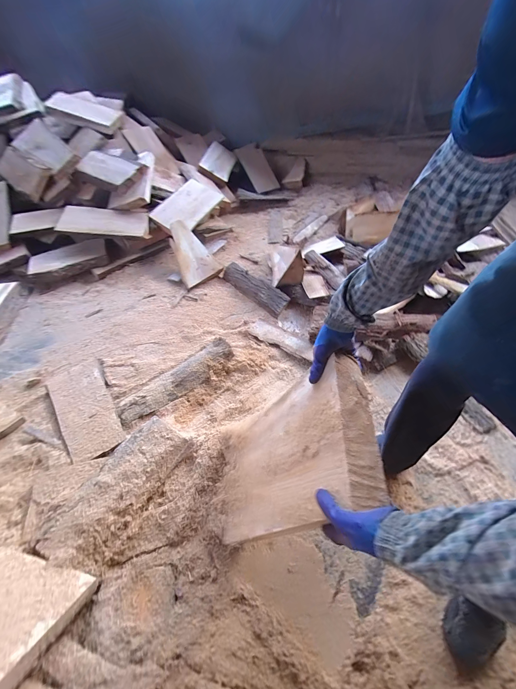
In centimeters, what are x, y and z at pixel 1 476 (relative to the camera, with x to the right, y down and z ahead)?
(-88.2, 45.2, 89.3)

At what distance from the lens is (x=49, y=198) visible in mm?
1846

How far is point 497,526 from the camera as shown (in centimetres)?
26.9

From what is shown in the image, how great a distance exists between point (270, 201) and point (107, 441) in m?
2.211

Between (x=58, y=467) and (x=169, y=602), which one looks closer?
(x=169, y=602)

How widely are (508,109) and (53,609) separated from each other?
1138 millimetres

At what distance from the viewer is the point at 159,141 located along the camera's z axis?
213.6 cm

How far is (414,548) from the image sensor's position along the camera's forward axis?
304 millimetres

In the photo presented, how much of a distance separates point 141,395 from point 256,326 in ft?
1.972

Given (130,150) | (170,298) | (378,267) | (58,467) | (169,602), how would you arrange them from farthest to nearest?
(130,150)
(170,298)
(58,467)
(169,602)
(378,267)

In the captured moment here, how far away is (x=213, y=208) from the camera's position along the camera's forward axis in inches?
76.27

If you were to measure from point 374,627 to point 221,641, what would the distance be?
14.47 inches

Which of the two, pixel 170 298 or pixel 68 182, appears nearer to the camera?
pixel 170 298

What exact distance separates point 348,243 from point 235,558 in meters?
1.671

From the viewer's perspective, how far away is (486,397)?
0.449 meters

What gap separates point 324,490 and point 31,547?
878 mm

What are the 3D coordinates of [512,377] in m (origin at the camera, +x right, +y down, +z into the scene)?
(0.421, 0.055, 0.430)

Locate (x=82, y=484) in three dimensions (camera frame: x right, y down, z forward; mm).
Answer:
(-563, 447, 832)

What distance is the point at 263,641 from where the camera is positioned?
61.1 cm

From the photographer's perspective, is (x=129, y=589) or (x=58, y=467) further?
(x=58, y=467)

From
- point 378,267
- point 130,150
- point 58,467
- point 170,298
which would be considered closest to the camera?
point 378,267

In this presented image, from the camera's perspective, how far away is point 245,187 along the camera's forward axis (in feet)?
8.011

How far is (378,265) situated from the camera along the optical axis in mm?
416
